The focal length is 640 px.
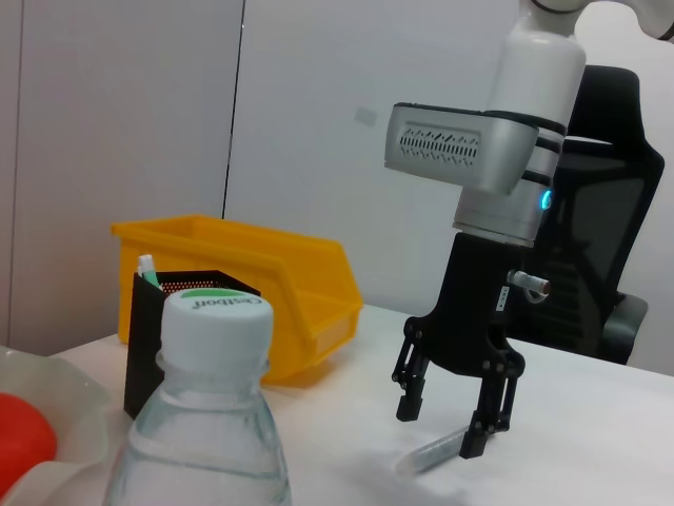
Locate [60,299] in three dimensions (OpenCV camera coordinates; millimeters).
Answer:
(-272, 45, 654)

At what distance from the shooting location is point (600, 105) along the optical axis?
1.646 m

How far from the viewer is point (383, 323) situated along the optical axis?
825 millimetres

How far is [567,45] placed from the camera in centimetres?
37.6

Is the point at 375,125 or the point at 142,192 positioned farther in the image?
the point at 375,125

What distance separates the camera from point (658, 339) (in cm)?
210.2

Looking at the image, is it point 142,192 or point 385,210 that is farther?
point 385,210

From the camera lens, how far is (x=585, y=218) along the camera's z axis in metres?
1.715

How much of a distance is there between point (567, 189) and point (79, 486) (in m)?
1.619

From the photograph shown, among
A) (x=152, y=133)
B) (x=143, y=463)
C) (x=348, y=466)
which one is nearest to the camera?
(x=143, y=463)

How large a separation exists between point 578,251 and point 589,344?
244mm

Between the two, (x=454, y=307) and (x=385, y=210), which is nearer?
(x=454, y=307)

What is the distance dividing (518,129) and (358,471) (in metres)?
0.257

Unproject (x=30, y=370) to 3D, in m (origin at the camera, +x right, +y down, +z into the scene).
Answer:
(-0.201, 0.077, 0.436)

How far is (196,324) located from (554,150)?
281 mm

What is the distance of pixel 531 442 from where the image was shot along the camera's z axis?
53.6 cm

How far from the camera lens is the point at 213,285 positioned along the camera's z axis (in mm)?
521

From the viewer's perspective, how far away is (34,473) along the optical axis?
11.83 inches

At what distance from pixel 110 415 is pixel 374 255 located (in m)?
0.505

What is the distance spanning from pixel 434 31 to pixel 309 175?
0.256 meters

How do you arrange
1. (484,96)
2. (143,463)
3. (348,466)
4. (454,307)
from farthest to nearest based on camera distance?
1. (484,96)
2. (348,466)
3. (454,307)
4. (143,463)

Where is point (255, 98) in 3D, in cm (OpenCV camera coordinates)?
(-10.6, -22.5, 92.0)

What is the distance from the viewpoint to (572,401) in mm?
639
